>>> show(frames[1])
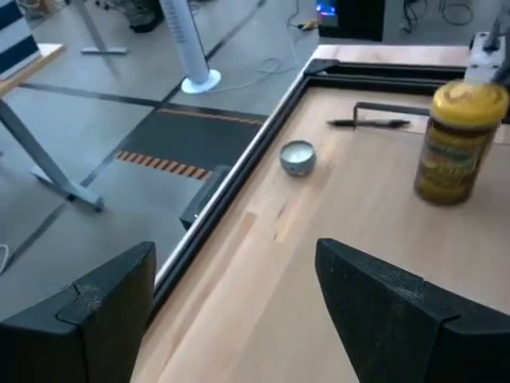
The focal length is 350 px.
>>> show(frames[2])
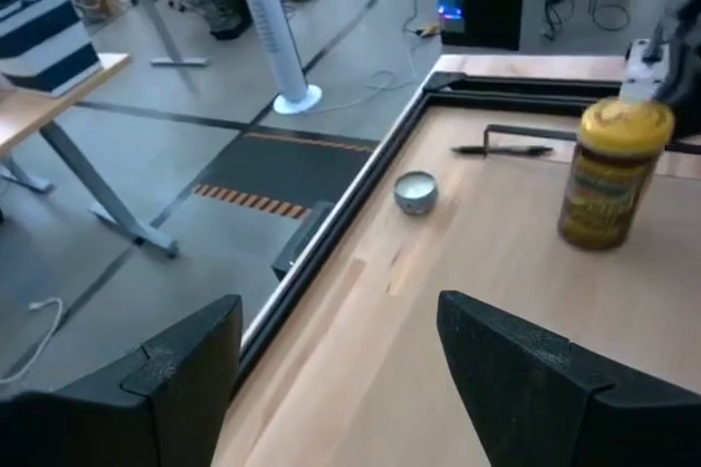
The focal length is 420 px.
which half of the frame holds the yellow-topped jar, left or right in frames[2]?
right
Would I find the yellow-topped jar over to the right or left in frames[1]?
right
